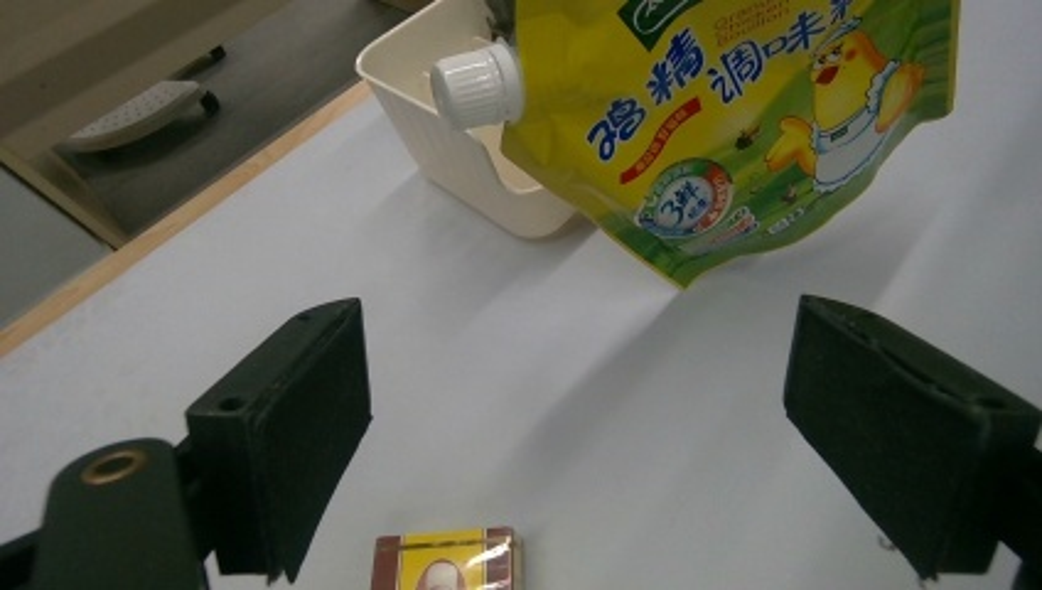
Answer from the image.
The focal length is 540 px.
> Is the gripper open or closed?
It is open.
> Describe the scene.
Two dark gripper fingers reach over a white tabletop with a wooden edge. A yellow and green pouch with Chinese text and a cartoon chicken sits by a cream plastic bin, and a small yellow and brown packet is partly visible at the bottom. Part of the floor and some furniture show in the upper left.
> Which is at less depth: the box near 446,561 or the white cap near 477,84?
white cap
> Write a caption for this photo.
A robot gripper hovers over a white table with a colorful seasoning pouch and a cream bin.
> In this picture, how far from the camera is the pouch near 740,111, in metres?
0.180
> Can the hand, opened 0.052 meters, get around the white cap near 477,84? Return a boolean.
True
